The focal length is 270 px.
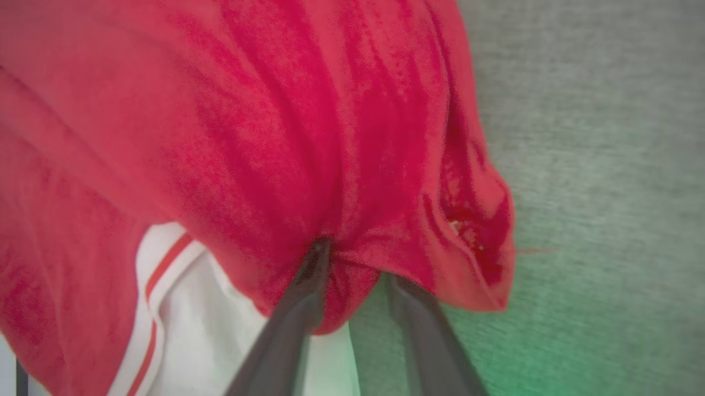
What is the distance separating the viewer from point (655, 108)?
6.3cm

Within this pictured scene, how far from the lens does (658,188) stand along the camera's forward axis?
6.5 centimetres
